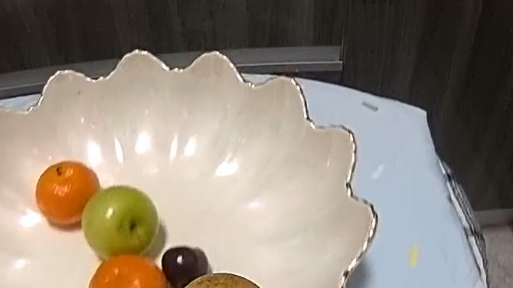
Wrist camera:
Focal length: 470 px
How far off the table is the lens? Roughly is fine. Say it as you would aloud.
twenty-six centimetres

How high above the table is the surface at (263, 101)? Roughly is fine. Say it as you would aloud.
five centimetres

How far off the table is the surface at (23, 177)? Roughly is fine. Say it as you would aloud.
two centimetres

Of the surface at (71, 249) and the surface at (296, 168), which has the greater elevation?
the surface at (296, 168)

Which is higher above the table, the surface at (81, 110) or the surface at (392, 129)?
the surface at (81, 110)

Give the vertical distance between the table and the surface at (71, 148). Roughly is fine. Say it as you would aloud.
two centimetres

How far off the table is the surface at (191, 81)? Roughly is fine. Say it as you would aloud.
five centimetres

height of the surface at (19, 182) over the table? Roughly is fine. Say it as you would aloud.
two centimetres

